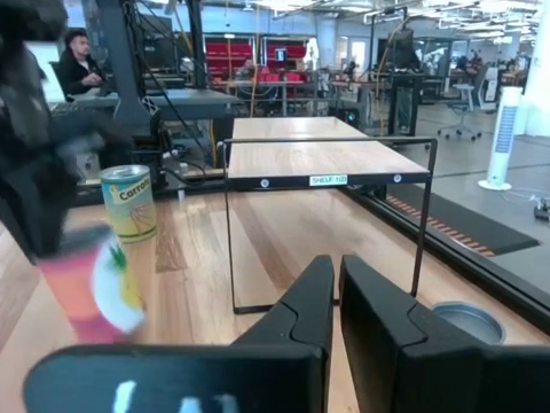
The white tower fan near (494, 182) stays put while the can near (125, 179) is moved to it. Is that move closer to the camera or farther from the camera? Farther
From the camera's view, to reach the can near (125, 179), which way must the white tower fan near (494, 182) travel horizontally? Left
